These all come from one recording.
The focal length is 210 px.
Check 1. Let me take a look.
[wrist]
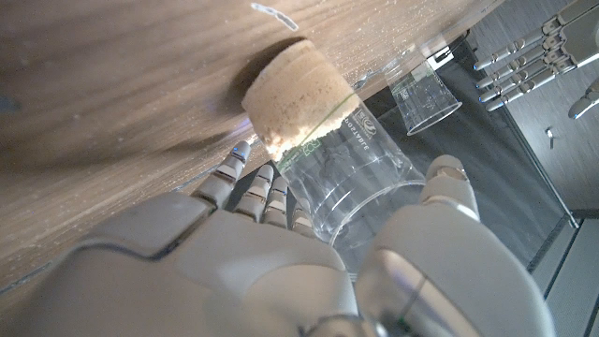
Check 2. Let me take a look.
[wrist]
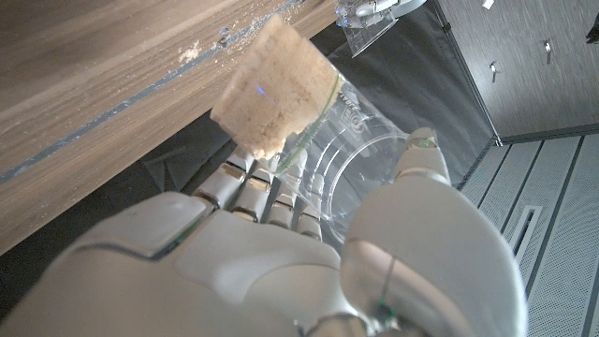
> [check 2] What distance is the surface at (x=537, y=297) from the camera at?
I'd say 1094 millimetres.
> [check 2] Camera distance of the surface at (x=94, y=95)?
I'd say 203 millimetres.
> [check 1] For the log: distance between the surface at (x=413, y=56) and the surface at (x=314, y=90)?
Around 376 millimetres.
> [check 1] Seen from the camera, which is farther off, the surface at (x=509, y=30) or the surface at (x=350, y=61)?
The surface at (x=509, y=30).
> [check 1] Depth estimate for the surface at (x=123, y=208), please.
Around 193 millimetres.
